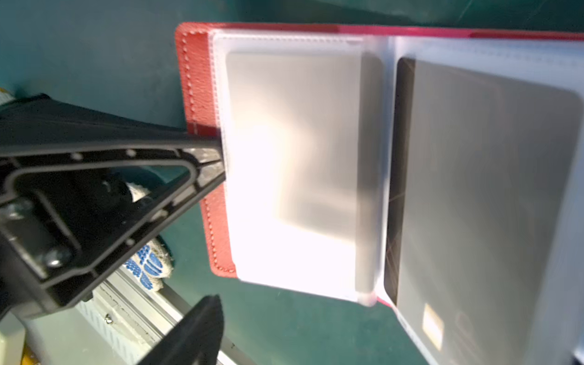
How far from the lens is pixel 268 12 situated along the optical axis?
0.118 meters

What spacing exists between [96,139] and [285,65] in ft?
0.229

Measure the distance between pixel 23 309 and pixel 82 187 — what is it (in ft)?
0.142

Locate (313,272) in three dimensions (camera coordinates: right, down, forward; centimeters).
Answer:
(1.0, 3.1, 12.5)

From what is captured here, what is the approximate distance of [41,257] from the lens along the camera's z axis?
0.402 feet

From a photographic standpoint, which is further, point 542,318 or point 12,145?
point 12,145

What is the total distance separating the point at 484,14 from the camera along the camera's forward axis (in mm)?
76

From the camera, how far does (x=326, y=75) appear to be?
3.59 inches

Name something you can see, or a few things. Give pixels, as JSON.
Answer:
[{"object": "credit cards", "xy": [488, 213]}]

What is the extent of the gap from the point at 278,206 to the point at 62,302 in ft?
0.271

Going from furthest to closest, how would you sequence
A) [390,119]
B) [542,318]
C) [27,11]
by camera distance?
[27,11]
[390,119]
[542,318]

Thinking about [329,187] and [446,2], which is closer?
[446,2]

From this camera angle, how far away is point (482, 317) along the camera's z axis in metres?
0.074

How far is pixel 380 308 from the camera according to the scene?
13.9cm

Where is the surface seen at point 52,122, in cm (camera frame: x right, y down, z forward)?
(-8.1, -2.1, 12.1)

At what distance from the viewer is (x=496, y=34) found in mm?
73

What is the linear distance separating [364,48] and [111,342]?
1.282ft

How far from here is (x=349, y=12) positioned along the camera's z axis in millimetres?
99
